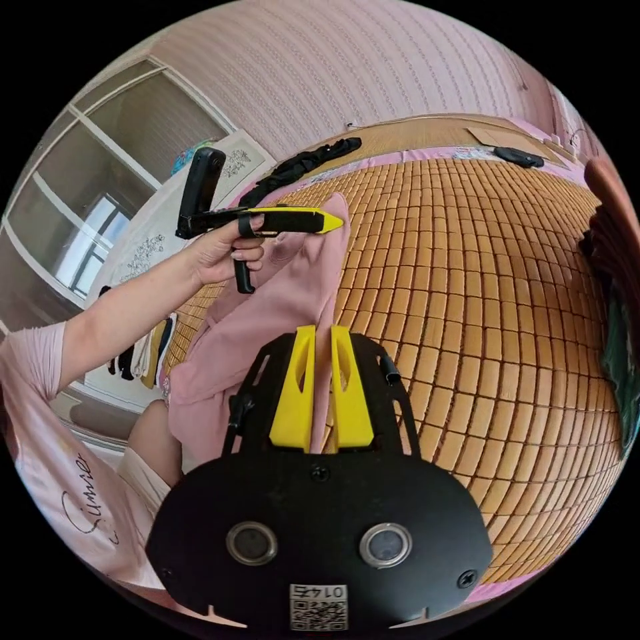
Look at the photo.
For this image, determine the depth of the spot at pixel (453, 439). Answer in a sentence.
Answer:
I'd estimate 13.7 centimeters.
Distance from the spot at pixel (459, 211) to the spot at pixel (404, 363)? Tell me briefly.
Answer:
Looks like 29.3 centimeters.
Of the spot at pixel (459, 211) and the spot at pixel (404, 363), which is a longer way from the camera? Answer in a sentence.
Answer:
The spot at pixel (459, 211) is farther.
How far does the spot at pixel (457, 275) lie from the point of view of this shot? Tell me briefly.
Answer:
About 20.3 centimeters.
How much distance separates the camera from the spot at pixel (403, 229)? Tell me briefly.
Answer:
28.0 centimeters from the camera.
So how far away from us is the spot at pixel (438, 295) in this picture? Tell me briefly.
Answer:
Estimated at 20.8 centimeters.
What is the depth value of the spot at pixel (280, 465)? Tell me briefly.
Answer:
About 4.5 centimeters.
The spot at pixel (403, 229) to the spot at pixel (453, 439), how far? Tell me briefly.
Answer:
Roughly 31.3 centimeters.
